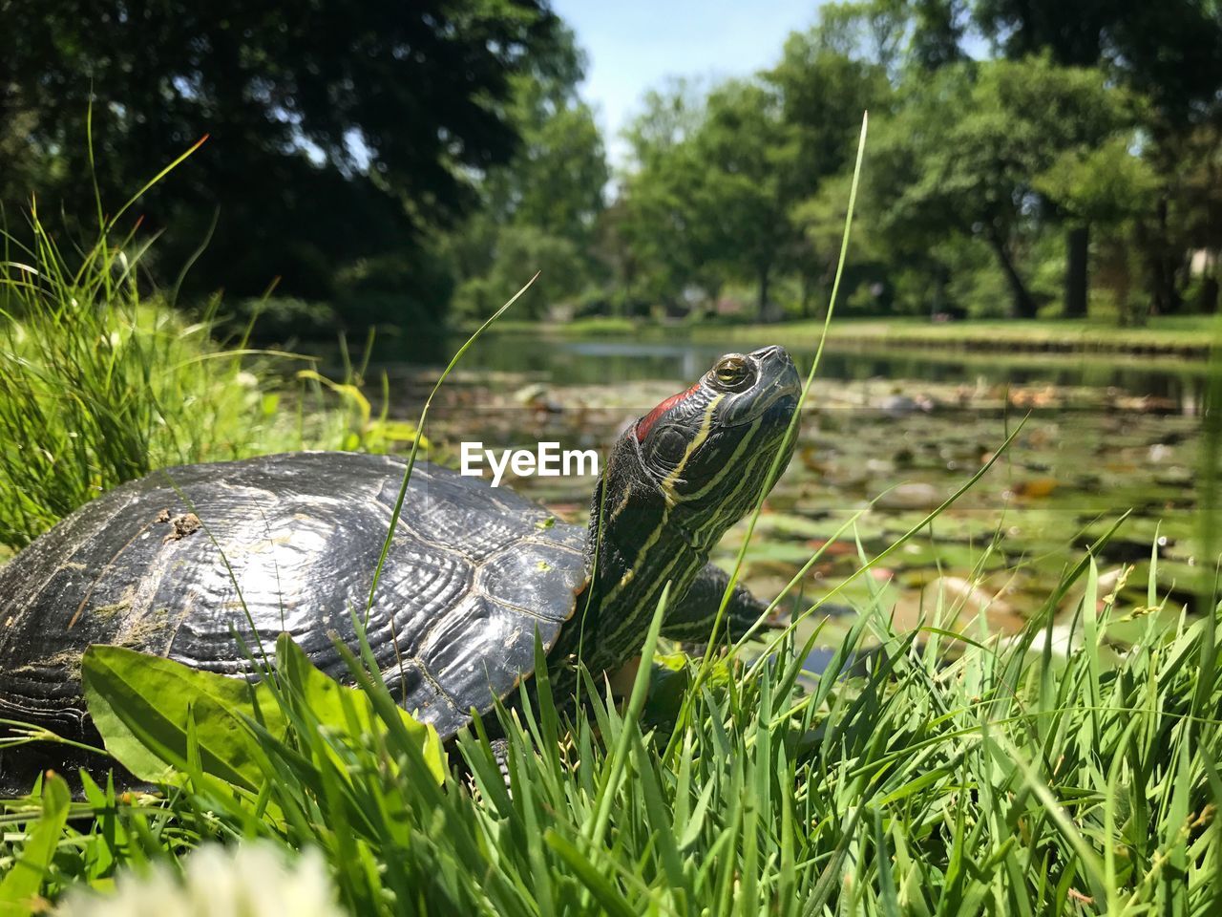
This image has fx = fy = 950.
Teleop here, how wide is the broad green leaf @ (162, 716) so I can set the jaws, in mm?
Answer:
Looks like 34 mm.
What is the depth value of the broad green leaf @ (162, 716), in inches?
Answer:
Roughly 10.7 in.
